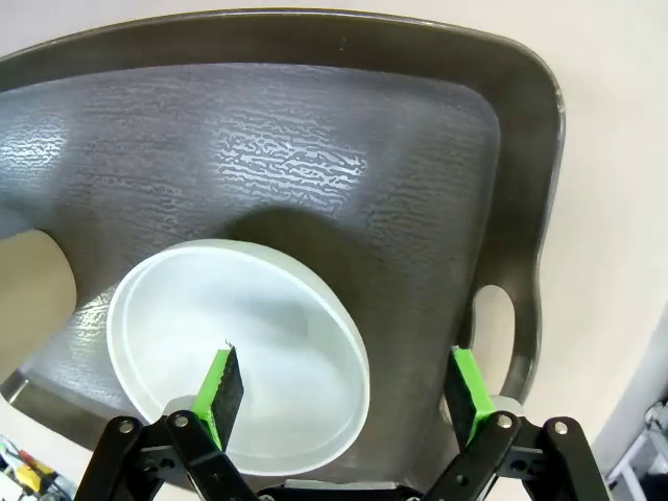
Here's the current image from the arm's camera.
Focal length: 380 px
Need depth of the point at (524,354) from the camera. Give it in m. 0.147 meters
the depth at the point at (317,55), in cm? 13.8 centimeters
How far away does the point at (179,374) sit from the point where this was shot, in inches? 6.8 inches
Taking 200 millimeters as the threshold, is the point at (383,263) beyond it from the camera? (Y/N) N
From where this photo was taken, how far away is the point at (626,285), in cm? 16.5 centimeters
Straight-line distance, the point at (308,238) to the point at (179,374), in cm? 9.5 centimeters
